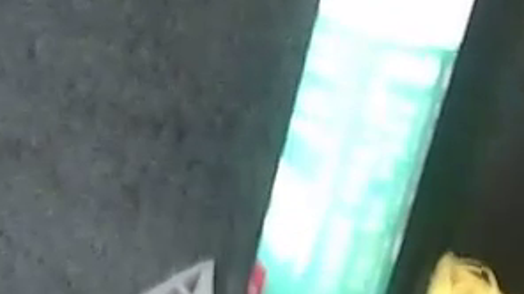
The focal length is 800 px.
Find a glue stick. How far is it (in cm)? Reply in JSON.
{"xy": [365, 156], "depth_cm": 12.3}
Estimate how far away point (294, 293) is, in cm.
12.9
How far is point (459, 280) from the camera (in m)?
0.13
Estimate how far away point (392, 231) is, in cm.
12.9
